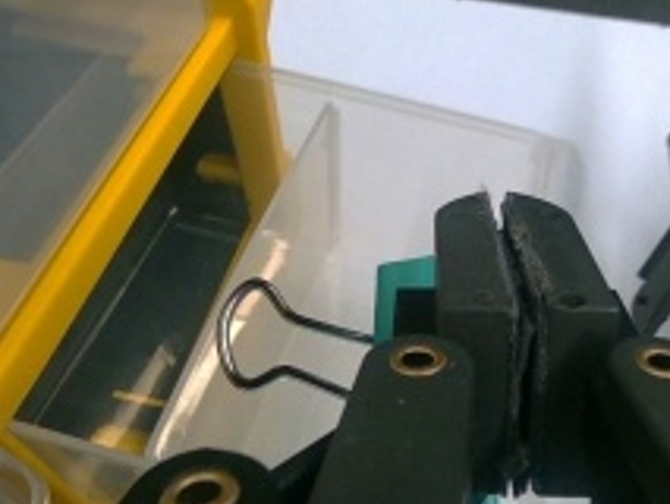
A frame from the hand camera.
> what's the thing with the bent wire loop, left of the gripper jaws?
It's a binder clip.
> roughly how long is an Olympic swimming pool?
An Olympic pool is 50 m long.
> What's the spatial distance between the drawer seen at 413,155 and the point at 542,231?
4.7 inches
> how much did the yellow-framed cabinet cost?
Can't tell from a photo.
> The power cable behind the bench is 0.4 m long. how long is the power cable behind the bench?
The power cable is 0.4 m long.
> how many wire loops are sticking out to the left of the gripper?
Just one.
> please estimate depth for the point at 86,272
6.1 inches
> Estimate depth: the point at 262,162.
9.5 inches
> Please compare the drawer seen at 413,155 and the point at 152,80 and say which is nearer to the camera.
the point at 152,80
